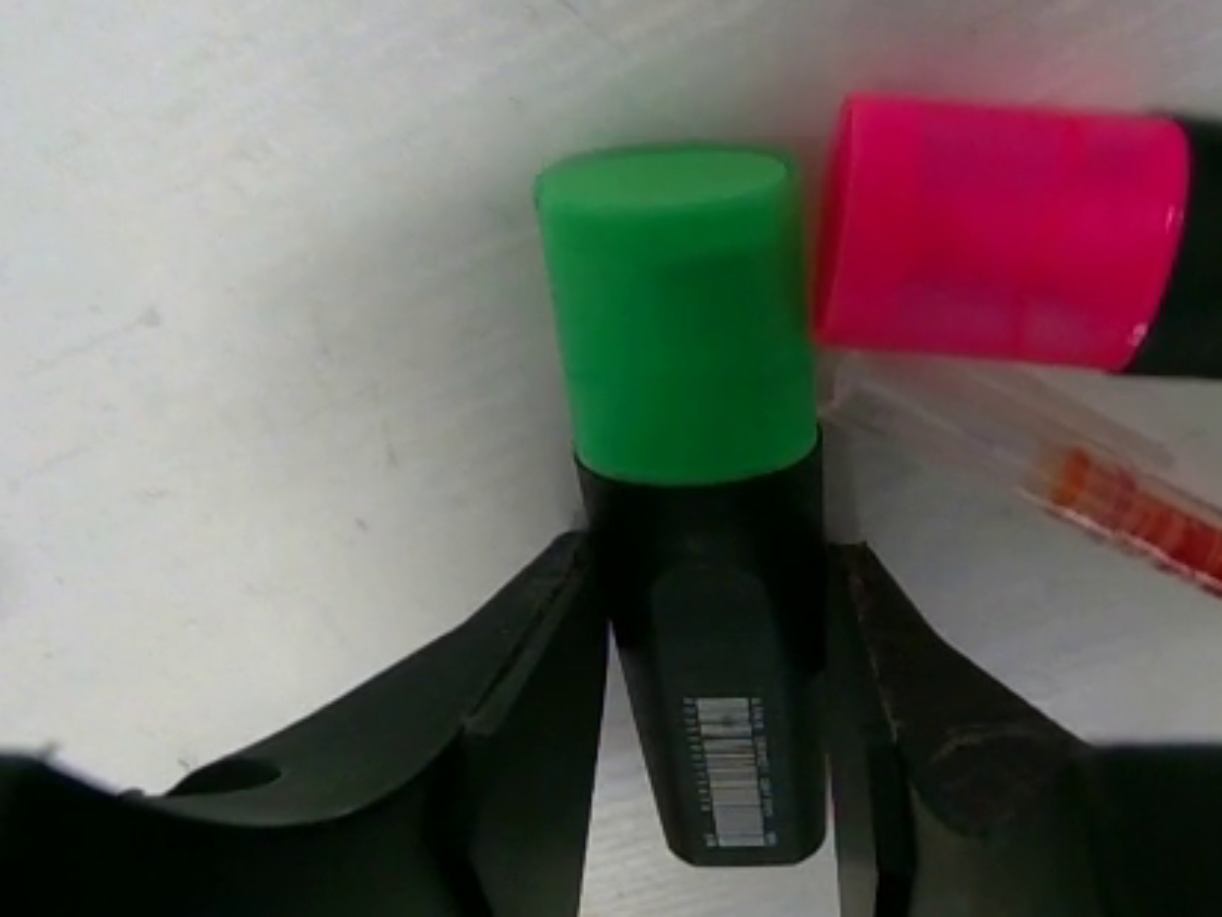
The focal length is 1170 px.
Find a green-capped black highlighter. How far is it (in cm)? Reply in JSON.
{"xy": [673, 244], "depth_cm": 10.7}
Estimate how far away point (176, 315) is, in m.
0.129
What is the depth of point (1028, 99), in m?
0.118
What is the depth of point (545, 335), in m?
0.132
